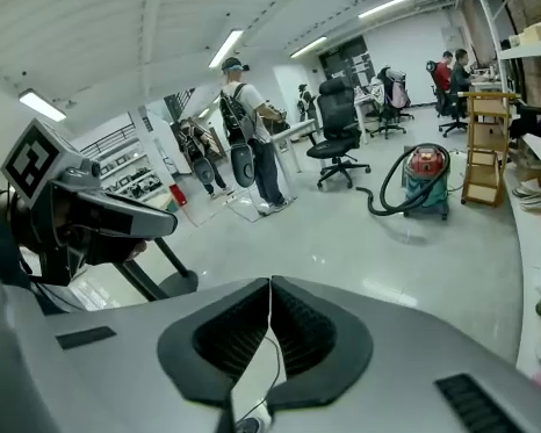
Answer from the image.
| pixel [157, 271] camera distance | 189 cm |
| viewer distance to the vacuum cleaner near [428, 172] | 90 cm |
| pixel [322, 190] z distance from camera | 203 cm |
